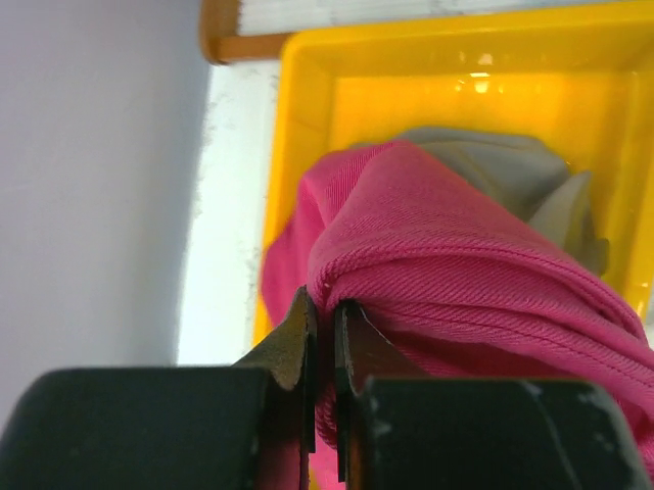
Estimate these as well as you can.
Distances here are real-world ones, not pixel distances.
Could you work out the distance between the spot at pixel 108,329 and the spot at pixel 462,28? Estimated: 43 centimeters.
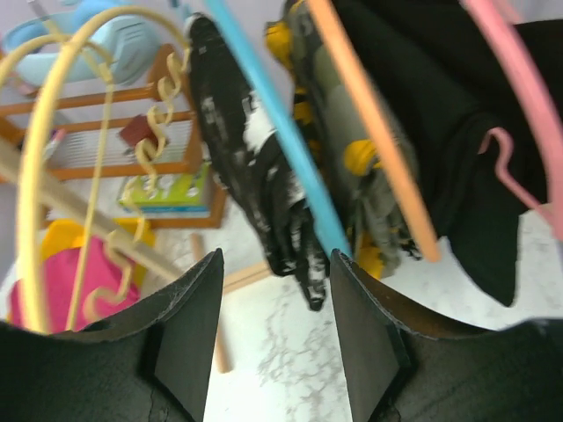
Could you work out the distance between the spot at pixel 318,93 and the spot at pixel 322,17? Estimated: 8 centimeters.
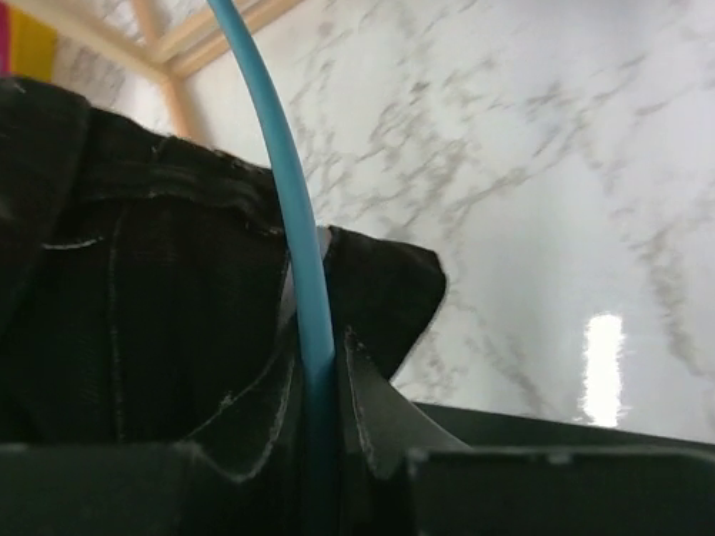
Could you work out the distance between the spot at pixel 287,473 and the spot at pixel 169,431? Estimated: 6 centimeters.
